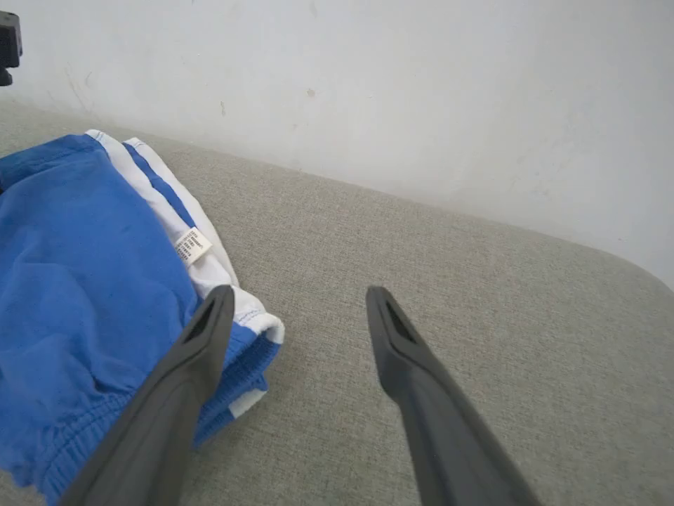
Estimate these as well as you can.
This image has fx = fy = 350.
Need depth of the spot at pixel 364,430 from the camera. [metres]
0.186 m
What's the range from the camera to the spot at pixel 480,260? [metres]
0.317 m
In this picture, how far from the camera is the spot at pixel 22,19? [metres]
0.434 m
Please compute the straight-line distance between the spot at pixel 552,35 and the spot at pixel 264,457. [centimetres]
42.8 cm
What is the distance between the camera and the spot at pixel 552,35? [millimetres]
342 mm
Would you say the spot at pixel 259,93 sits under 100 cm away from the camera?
yes
